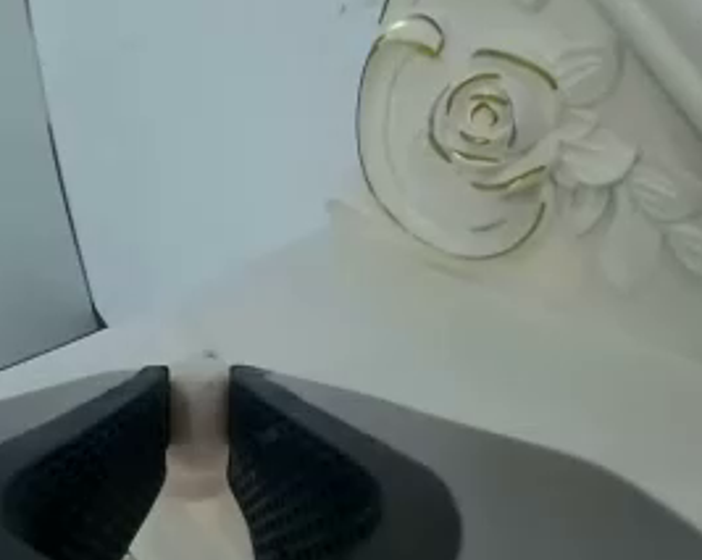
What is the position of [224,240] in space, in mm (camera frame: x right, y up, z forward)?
(-146, 43, 452)

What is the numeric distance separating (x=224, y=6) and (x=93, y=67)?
441 millimetres

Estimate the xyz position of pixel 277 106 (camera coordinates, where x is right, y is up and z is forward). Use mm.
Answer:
(-56, 143, 306)

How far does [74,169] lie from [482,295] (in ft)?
3.424

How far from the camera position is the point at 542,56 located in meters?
0.163

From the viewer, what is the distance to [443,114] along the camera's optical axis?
0.653 feet

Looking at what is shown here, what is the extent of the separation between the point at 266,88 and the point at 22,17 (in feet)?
3.591

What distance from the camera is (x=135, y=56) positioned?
1.370 ft

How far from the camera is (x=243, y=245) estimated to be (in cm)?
43.0

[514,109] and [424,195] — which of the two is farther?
[424,195]

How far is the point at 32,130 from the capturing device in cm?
86.3

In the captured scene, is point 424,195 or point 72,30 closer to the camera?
point 424,195

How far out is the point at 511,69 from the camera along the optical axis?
0.565ft

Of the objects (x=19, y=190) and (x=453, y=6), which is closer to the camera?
(x=453, y=6)

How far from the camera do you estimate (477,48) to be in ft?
0.583

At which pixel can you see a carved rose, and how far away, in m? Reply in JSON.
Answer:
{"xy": [490, 119], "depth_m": 0.187}

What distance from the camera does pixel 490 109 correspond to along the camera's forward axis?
18.5cm

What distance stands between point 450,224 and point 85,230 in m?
1.127
